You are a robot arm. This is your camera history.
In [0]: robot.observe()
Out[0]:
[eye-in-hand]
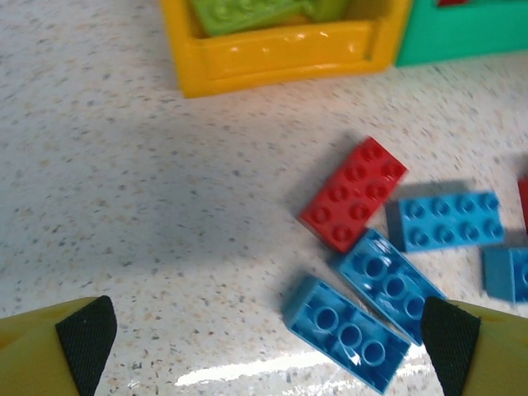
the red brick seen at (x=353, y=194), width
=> about 0.032 m
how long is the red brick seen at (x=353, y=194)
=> about 0.064 m
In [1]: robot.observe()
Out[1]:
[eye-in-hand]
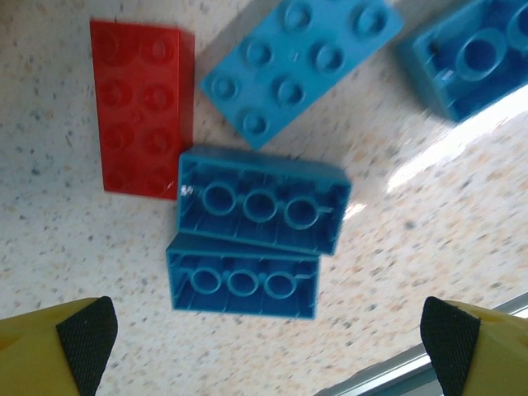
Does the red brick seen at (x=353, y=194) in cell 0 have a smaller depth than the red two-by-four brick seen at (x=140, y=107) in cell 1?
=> no
